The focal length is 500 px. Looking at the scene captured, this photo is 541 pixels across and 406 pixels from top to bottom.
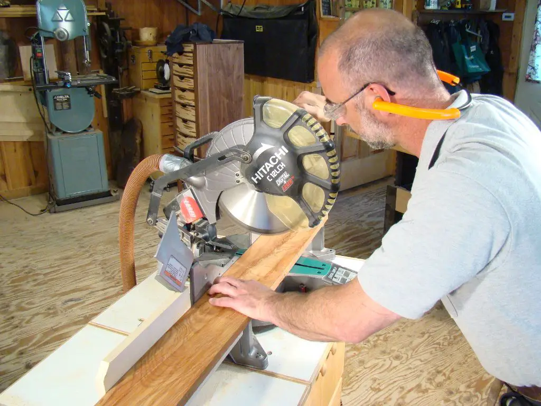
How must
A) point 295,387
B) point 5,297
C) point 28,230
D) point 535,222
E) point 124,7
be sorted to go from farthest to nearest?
point 124,7, point 28,230, point 5,297, point 295,387, point 535,222

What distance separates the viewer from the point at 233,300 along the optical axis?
1.23 metres

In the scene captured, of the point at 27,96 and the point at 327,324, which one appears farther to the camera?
the point at 27,96

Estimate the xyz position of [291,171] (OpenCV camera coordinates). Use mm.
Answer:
(46, -70, 1098)

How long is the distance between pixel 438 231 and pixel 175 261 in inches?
23.1

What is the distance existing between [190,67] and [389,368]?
2610mm

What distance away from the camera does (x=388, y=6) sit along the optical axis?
13.6 ft

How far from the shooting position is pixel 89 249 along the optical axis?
336cm

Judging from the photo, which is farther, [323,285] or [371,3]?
[371,3]

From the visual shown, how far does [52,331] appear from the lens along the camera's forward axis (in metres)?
2.52

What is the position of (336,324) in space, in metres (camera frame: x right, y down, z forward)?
(0.14, 0.25, 1.03)

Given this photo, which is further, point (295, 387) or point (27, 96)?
point (27, 96)

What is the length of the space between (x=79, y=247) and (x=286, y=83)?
217cm

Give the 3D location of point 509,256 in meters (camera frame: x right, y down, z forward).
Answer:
(0.42, 0.10, 0.89)

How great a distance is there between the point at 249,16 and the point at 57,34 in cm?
161

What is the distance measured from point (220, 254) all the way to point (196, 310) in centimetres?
24

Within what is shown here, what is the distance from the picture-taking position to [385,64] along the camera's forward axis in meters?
1.07

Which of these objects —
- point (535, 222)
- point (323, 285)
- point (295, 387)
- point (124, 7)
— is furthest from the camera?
point (124, 7)

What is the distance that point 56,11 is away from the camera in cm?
335

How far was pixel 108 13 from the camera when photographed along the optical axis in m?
4.18

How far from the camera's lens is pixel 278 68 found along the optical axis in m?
4.21

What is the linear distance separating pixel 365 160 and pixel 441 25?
4.36 ft

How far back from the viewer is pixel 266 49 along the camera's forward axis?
14.0ft
